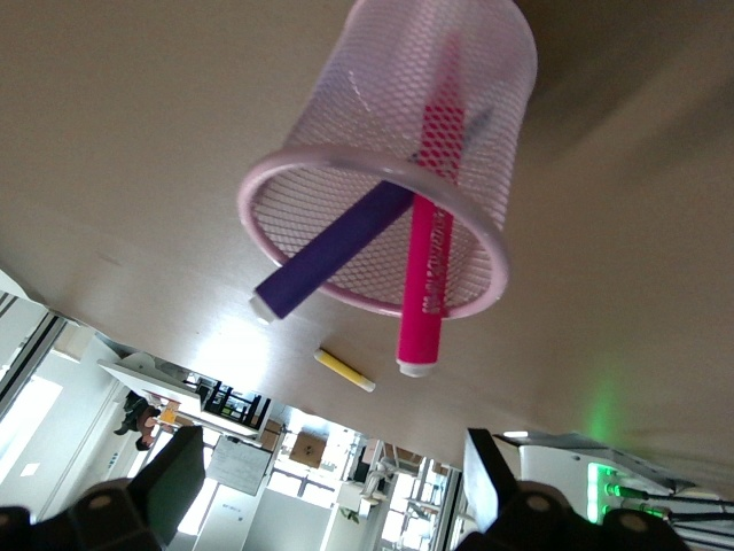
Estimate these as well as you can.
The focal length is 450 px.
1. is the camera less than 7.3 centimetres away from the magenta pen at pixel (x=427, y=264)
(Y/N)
N.
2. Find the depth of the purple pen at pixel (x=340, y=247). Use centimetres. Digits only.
15.9
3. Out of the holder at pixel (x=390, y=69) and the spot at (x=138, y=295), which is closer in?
holder at pixel (x=390, y=69)
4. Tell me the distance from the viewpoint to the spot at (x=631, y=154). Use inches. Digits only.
7.7
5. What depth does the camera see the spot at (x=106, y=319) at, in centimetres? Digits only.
99.2
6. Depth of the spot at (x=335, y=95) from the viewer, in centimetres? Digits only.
13.8
